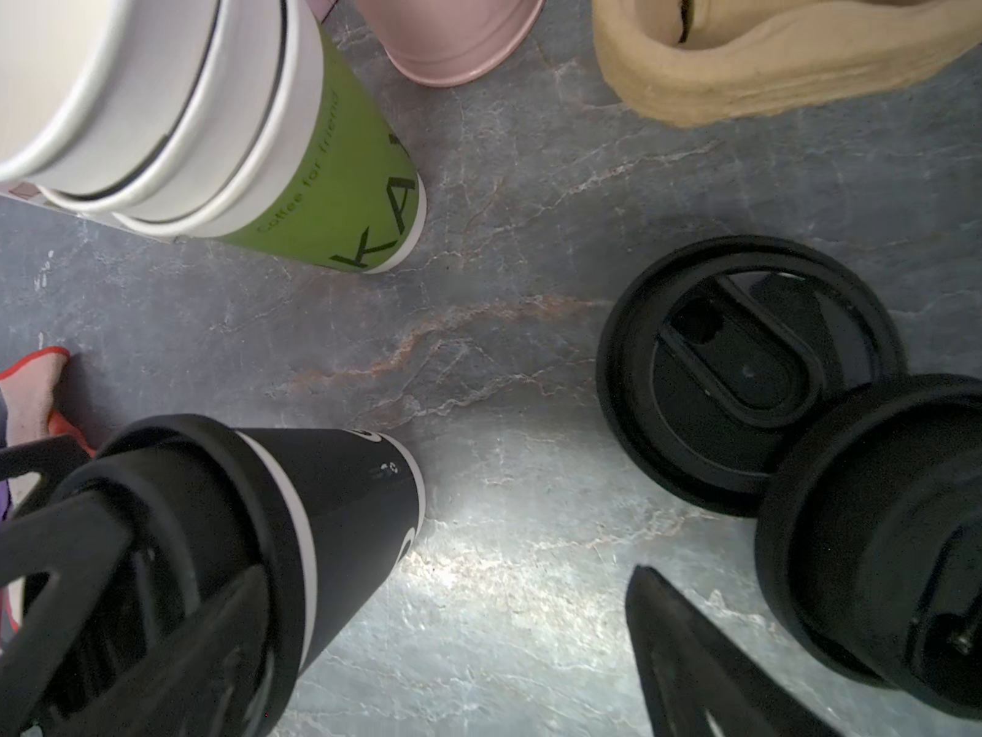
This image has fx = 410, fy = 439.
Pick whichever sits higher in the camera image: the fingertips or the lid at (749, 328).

The lid at (749, 328) is higher in the camera image.

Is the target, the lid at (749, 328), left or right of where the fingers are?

Pretty sure it's right.

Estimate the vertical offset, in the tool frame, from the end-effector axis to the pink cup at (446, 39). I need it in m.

You'd move 0.123 m up.

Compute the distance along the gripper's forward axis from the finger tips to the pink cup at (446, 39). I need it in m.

Around 0.157 m forward.

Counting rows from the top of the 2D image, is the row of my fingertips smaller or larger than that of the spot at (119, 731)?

The row number is smaller for the fingertips.

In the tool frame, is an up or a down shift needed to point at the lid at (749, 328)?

You'd move up.

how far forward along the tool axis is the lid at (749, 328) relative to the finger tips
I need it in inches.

Still 2.4 in.

